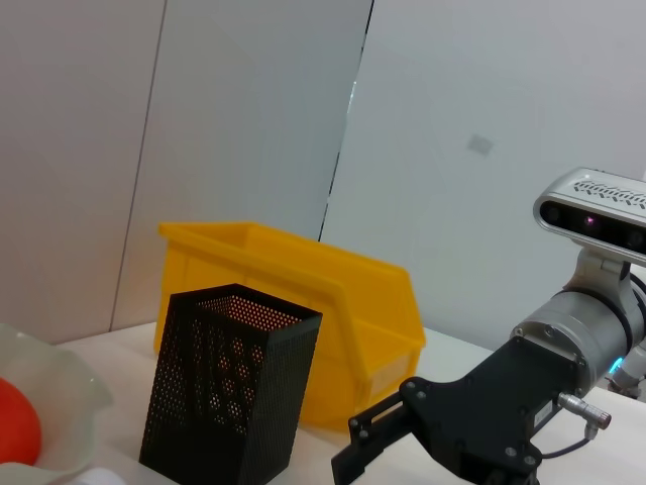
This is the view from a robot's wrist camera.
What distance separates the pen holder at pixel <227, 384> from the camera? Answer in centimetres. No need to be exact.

Approx. 35 centimetres.

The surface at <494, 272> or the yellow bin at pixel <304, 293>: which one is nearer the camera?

The yellow bin at pixel <304, 293>.

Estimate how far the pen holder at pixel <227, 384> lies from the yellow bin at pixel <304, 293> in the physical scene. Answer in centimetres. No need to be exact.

Approx. 13 centimetres.

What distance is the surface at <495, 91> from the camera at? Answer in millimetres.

Approx. 801 millimetres.

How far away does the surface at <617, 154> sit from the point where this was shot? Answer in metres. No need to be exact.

Approx. 0.75 metres.

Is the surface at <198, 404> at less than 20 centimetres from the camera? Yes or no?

No.

